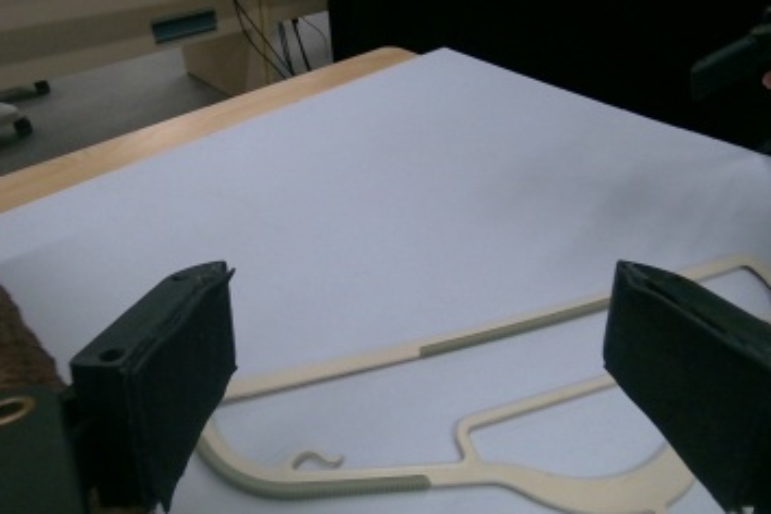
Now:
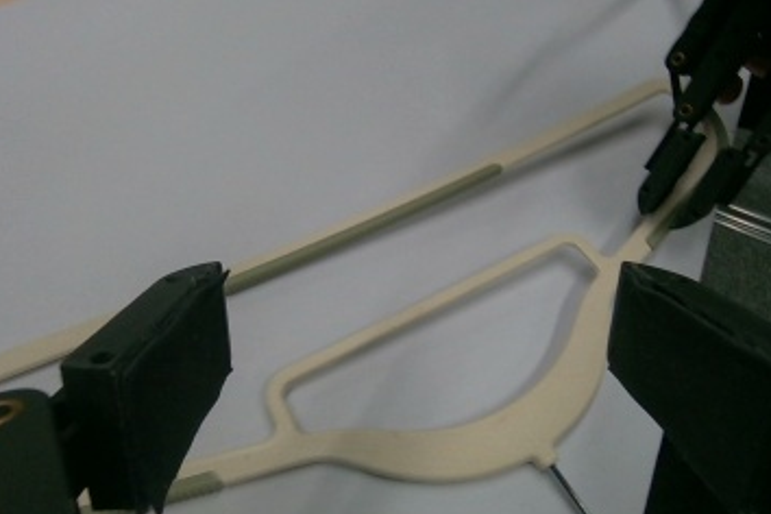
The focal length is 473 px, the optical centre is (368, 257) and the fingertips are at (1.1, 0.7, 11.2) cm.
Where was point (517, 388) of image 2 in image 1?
[637, 461]
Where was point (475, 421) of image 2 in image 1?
[607, 478]
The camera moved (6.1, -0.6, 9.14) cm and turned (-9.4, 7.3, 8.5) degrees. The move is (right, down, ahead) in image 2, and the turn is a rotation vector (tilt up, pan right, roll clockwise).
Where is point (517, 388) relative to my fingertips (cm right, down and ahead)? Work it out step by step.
Same point in image 1: (637, 461)
Lens distortion: small
With the camera's turn undone = (637, 461) rotated by (9.4, -7.3, -8.5) degrees = (571, 333)
Shift in y = 333 - 388 = -55 px
Pixels from centre = 333 - 257 = 76 px
Depth = (focal length · move down - pixels from centre · move ahead) / shift = (473 · (-0.6) - 76 · 9.14) / (-55) = (-283.8 - 694.64) / (-55) = -978.44 / (-55) = 17.8 cm
Right of the camera = (x - centre x) · depth / focal length = (517 - 368) · 17.8 / 473 = 5.6 cm
Down from the camera = (y - centre y) · depth / focal length = (388 - 257) · 17.8 / 473 = 4.9 cm
Offset = (right, down, depth) - fingertips = (5.6, 4.9, 17.8) - (1.1, 0.7, 11.2) = (4.5, 4.2, 6.6) cm
Between the fingers? no
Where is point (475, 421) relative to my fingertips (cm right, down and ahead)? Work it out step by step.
Same point in image 1: (607, 478)
Lens distortion: small
With the camera's turn undone = (607, 478) rotated by (9.4, -7.3, -8.5) degrees = (546, 352)
Shift in x = 546 - 475 = 71 px
Pixels from centre = 546 - 368 = 178 px
Depth = (focal length · move right - pixels from centre · move ahead) / shift = (473 · 6.1 - 178 · 9.14) / 71 = (2885.3 - 1626.92) / 71 = 1258.38 / 71 = 17.7 cm
Right of the camera = (x - centre x) · depth / focal length = (475 - 368) · 17.7 / 473 = 4.0 cm
Down from the camera = (y - centre y) · depth / focal length = (421 - 257) · 17.7 / 473 = 6.1 cm
Offset = (right, down, depth) - fingertips = (4.0, 6.1, 17.7) - (1.1, 0.7, 11.2) = (2.9, 5.4, 6.5) cm
Between the fingers? no
